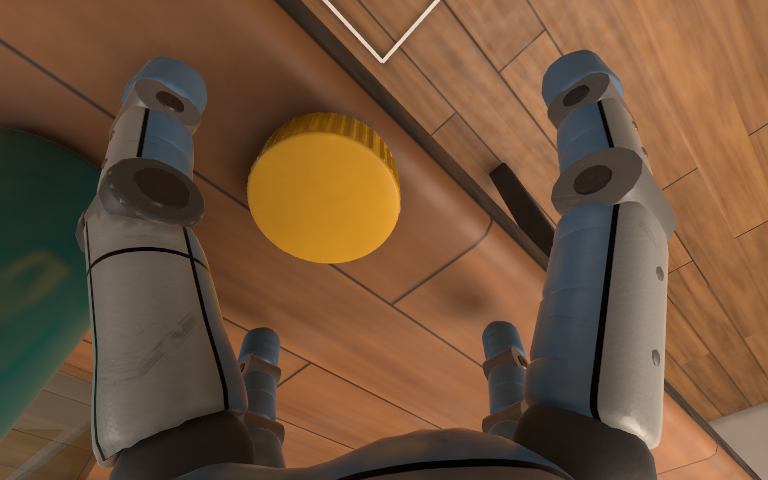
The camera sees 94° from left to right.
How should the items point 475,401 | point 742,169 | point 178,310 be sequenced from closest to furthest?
1. point 178,310
2. point 475,401
3. point 742,169

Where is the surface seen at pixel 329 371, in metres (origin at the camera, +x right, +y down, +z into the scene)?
(-0.030, 0.072, 0.195)

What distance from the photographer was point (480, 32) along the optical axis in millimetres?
819

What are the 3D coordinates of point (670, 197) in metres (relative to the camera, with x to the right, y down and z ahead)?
(0.877, -0.130, 1.095)

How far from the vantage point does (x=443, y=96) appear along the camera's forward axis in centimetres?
90.1

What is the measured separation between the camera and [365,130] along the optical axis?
110 mm

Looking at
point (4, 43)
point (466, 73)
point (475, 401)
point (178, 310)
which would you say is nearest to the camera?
point (178, 310)

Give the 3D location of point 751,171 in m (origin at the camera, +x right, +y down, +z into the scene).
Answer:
(1.077, -0.201, 1.049)

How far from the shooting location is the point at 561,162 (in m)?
0.07

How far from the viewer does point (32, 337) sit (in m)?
0.09

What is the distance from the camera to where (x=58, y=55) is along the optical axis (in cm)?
10.1

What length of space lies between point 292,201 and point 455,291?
86mm

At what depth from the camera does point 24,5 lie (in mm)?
94

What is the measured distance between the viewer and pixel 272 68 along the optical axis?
0.10m

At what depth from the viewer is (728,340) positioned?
152.7 centimetres

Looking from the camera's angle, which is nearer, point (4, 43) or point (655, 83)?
point (4, 43)

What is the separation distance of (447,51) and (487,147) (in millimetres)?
273

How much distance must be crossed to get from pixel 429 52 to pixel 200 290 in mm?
916

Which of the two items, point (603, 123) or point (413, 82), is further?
point (413, 82)

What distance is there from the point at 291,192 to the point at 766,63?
1298 millimetres

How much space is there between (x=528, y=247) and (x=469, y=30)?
2.683ft

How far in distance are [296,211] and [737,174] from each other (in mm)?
1435

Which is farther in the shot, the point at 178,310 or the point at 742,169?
the point at 742,169
